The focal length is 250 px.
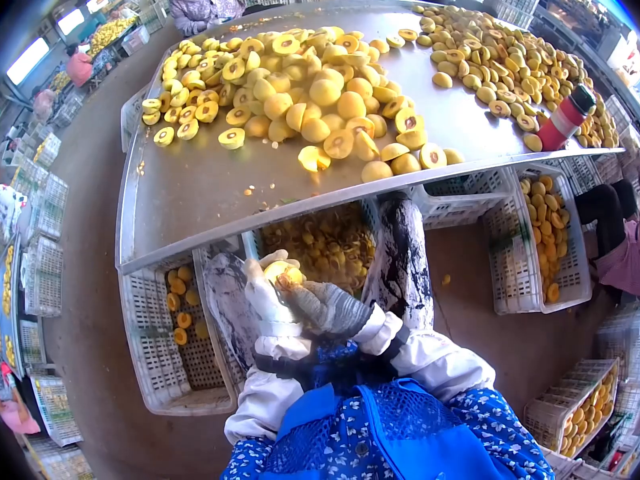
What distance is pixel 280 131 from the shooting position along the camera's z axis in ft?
1.64

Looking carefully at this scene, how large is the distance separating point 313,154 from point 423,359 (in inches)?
16.32

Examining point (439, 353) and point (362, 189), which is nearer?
point (439, 353)

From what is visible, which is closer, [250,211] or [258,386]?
[258,386]

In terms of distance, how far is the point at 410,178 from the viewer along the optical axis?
419 millimetres

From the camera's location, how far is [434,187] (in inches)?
33.47

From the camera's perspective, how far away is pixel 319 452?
0.545 feet

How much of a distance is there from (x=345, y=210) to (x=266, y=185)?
0.31 meters

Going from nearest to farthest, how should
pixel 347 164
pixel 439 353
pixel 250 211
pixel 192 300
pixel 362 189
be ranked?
pixel 439 353 → pixel 362 189 → pixel 250 211 → pixel 347 164 → pixel 192 300

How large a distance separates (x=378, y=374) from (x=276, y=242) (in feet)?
1.65

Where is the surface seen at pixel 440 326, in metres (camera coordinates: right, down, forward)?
(0.415, 0.299, 0.737)

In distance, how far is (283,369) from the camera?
32.1cm

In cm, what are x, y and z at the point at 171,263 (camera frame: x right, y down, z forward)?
(-56.9, 8.5, 81.3)

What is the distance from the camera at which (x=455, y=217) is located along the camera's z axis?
758 millimetres

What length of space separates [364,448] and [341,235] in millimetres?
574

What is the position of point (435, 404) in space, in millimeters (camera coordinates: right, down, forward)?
(135, 194, 217)

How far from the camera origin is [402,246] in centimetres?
42.3

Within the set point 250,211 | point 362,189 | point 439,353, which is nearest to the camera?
point 439,353

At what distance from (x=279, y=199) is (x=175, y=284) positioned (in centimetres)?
65.3

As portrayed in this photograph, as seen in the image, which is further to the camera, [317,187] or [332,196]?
[317,187]

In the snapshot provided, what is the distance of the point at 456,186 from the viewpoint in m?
0.86

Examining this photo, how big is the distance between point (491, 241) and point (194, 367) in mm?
1231

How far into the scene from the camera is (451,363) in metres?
0.27
